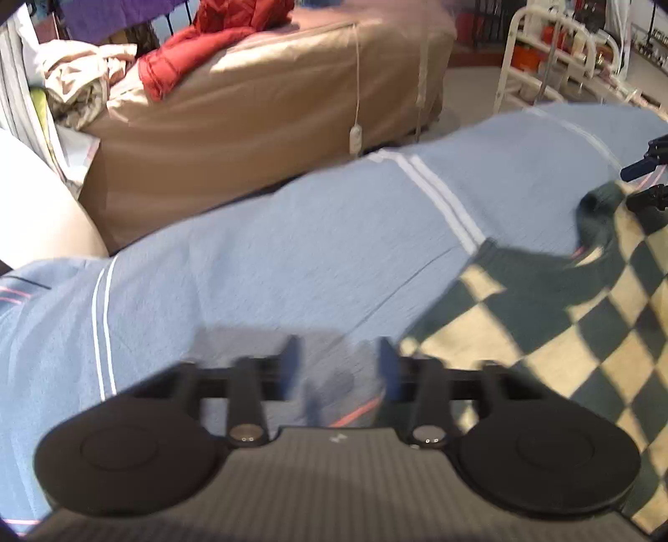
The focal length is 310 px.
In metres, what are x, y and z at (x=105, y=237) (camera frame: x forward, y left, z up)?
(0.748, 0.706, 0.090)

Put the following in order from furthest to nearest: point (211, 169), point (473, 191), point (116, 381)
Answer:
point (211, 169), point (473, 191), point (116, 381)

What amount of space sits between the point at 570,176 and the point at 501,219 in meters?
0.14

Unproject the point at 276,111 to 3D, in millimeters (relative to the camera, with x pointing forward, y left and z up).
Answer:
(746, 161, 419)

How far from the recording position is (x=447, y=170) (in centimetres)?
26.4

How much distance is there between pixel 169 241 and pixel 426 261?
21.4 cm

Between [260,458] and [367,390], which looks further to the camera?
[367,390]

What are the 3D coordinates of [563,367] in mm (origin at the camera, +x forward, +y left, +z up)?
(160, -155, -68)

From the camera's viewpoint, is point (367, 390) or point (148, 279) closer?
point (367, 390)

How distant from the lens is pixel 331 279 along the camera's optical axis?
208 mm

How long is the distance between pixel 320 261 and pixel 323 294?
0.085ft

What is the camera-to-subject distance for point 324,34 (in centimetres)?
65.5

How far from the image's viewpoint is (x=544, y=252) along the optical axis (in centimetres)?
21.2

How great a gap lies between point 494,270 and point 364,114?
0.82m

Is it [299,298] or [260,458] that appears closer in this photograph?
[260,458]

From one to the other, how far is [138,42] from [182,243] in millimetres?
1639

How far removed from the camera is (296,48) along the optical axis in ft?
2.11

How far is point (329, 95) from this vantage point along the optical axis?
0.78 meters

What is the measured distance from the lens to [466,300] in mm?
194

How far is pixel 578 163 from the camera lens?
277mm

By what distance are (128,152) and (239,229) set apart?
26.25 inches

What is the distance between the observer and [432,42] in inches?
29.14

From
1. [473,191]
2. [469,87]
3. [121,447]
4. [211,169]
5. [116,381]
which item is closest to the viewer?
[121,447]
